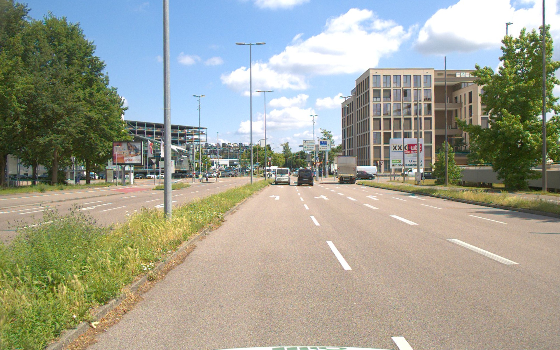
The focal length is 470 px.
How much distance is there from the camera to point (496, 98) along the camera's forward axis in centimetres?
3239

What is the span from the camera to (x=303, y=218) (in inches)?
628

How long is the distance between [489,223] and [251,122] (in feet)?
96.4

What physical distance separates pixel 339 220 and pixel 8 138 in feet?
121

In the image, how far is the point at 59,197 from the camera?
1396 inches

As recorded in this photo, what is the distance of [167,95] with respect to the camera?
462 inches

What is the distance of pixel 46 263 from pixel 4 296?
610 mm

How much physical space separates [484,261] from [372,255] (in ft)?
6.35

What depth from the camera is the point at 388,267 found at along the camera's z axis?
768cm

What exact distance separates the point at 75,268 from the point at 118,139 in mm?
63824

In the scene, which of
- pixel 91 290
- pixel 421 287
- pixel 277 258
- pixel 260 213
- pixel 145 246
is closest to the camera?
pixel 91 290

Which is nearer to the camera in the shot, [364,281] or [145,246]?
[364,281]

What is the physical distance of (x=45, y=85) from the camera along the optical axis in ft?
147

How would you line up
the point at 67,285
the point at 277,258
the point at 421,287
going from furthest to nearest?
the point at 277,258 → the point at 421,287 → the point at 67,285

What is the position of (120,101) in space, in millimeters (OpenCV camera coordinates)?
(-24571, -10032, 70550)

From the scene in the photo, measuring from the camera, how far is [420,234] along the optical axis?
11.8 m

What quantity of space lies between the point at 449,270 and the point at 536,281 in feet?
3.97

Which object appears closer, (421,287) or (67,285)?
(67,285)

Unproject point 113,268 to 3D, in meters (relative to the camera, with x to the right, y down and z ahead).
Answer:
(-2.23, 1.20, 6.16)

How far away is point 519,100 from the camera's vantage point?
29.8 m

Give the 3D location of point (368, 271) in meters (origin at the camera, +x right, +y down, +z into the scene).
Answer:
(1.31, 1.49, 7.38)

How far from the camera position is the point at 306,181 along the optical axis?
5281cm

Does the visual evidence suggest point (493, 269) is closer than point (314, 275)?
No
